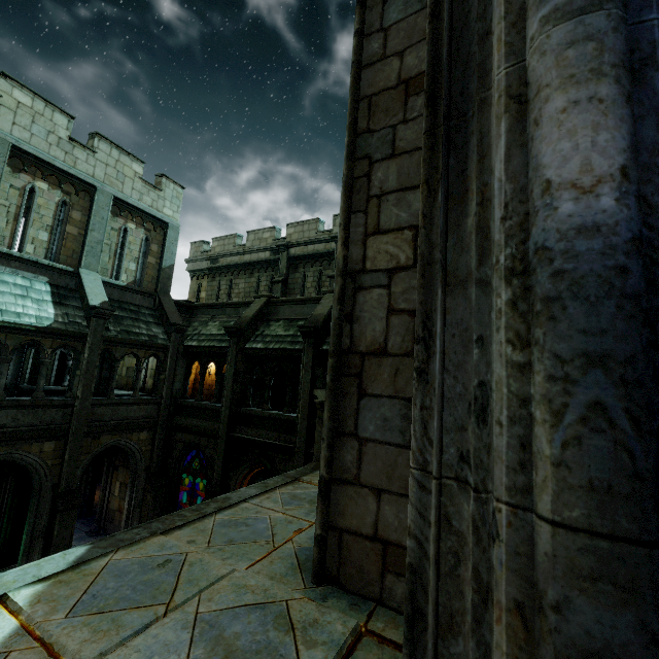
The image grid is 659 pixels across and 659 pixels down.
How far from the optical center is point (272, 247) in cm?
1897

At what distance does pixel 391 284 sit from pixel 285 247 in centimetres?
1656

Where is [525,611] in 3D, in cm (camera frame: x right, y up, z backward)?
(34, -49, -57)

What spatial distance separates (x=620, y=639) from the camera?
469 millimetres

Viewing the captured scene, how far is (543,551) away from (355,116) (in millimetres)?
3312

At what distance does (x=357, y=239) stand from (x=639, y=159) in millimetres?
2228

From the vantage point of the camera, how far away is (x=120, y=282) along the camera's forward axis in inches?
544

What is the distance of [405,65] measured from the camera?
2.85 meters

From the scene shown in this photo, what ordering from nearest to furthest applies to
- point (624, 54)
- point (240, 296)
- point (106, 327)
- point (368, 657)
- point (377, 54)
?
point (624, 54)
point (368, 657)
point (377, 54)
point (106, 327)
point (240, 296)

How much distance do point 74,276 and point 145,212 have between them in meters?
4.24

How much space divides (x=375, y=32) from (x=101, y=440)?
1432 centimetres

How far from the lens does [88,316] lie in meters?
11.6

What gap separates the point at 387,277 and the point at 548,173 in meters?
1.96

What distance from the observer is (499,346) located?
0.67 meters

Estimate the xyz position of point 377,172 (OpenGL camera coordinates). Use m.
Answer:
(0.40, 1.33, -2.78)

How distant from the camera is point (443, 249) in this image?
0.86 meters

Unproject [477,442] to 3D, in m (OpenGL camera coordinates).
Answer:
(0.31, -0.24, -0.70)

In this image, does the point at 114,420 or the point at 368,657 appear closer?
the point at 368,657

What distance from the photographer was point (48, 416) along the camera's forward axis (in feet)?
35.0

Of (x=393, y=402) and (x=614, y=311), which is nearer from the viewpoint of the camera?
(x=614, y=311)

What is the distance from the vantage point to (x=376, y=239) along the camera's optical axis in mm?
2680

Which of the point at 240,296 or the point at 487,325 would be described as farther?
the point at 240,296

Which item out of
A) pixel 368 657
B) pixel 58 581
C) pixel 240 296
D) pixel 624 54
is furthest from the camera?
pixel 240 296
